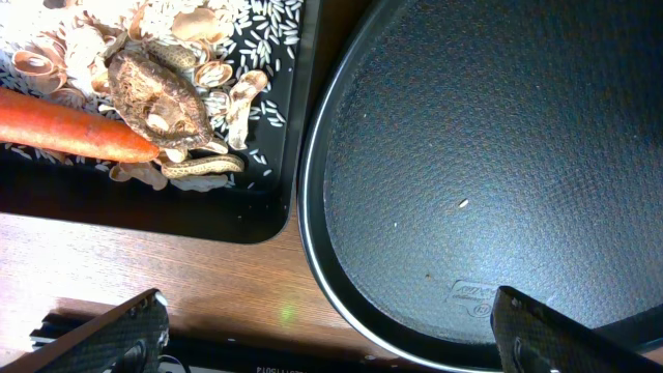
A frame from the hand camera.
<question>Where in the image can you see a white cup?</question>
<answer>I don't see any white cup in this image.</answer>
<question>is the camera less than 40 centimetres away from the orange carrot seen at [71, 131]
Write 1 for yes and 0 for no.</question>
<answer>1</answer>
<question>depth of the surface at [160, 247]
Use cm.</question>
<answer>That's 24.6 centimetres.</answer>
<question>If I'm looking through this camera, how far away is the small black tray seen at [207, 224] (cm)?</question>
<answer>Looks like 19.8 centimetres.</answer>
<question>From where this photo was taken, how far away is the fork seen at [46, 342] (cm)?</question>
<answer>I can't tell, because I don't see any fork.</answer>
